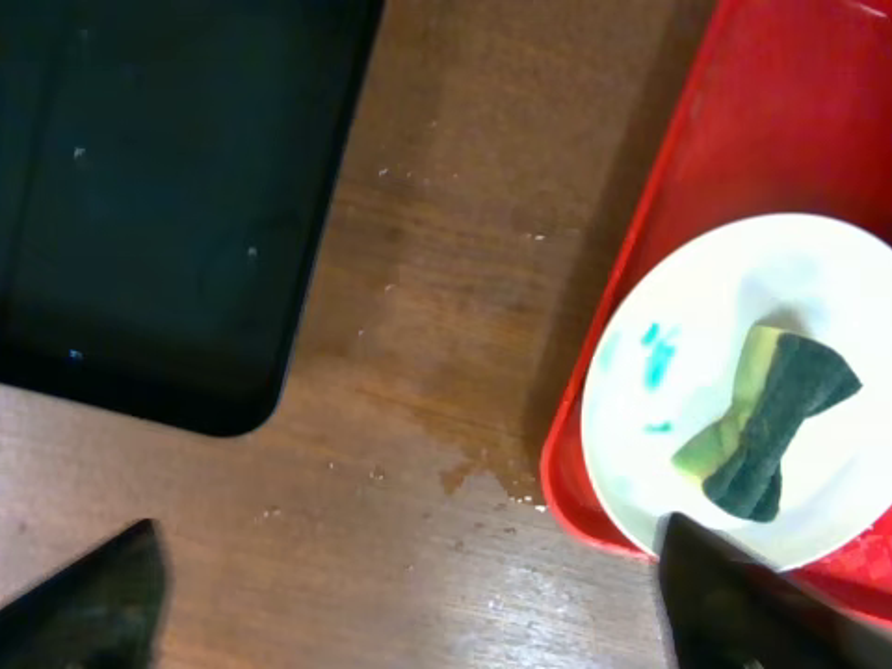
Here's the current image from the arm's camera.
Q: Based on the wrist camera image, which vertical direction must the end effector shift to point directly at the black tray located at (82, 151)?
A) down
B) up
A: B)
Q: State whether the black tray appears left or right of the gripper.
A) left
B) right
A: A)
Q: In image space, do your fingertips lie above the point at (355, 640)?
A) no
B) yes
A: B)
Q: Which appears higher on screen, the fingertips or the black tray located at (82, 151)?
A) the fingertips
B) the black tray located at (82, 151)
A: B)
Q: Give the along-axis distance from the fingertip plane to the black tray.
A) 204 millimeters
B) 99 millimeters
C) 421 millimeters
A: A)
